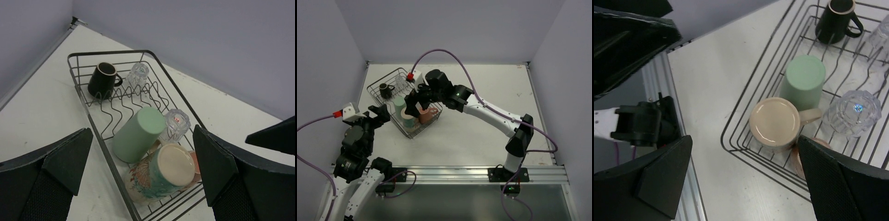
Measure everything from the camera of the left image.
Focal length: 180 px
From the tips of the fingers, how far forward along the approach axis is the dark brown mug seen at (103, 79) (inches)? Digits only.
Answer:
10.3
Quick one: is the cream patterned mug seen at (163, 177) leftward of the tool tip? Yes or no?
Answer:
No.
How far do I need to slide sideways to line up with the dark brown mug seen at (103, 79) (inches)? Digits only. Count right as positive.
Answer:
-4.0
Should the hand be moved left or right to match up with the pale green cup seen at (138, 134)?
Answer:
left
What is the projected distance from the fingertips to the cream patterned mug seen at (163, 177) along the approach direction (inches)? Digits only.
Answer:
1.1
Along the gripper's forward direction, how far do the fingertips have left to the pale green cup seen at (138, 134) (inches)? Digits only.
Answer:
4.3
